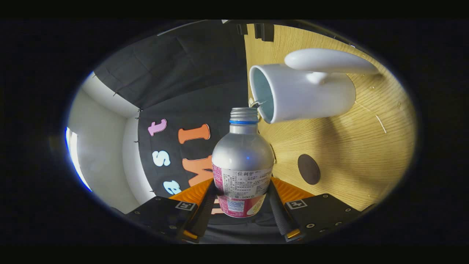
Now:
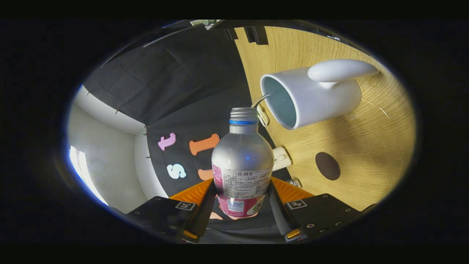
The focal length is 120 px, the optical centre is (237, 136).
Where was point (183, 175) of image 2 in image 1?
[167, 163]
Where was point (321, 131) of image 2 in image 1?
[308, 132]
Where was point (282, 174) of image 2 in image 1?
hidden
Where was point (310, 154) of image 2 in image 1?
[293, 155]
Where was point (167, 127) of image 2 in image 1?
[160, 113]
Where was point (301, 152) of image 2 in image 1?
[285, 152]
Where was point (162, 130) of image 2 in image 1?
[154, 115]
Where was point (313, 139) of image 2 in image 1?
[298, 140]
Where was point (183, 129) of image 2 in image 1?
[175, 116]
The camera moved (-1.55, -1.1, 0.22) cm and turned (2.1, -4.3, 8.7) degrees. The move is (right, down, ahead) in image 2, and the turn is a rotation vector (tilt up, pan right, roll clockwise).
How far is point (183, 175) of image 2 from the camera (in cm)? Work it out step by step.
Same point in image 1: (167, 163)
Lens distortion: too large to triangulate
Estimated depth ≈ 95.1 cm
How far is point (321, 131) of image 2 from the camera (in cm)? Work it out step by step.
Same point in image 1: (308, 132)
Lens distortion: too large to triangulate
Estimated depth ≈ 19.5 cm
